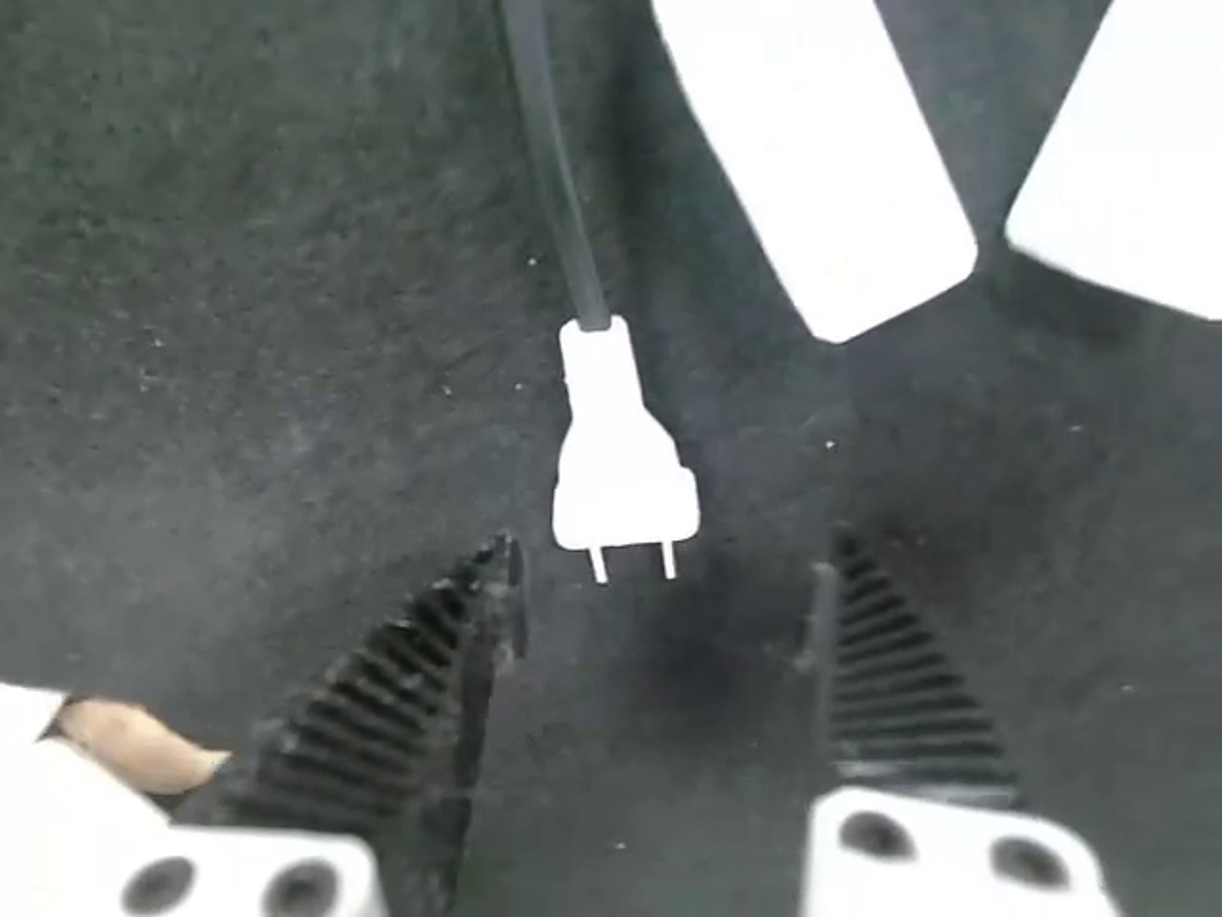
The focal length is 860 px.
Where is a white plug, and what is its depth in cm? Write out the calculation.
Position in the image: (625, 491)
Endpoints: (627, 325), (627, 545)
Size in the image = 545 - 325 = 220 px
True size: about 3.5 cm
Distance from the camera = focal length * true size / size in the image = 860 * 3.5 / 220 = 13.7 cm
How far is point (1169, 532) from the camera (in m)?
0.17
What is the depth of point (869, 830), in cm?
7.8
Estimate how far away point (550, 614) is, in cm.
16.9
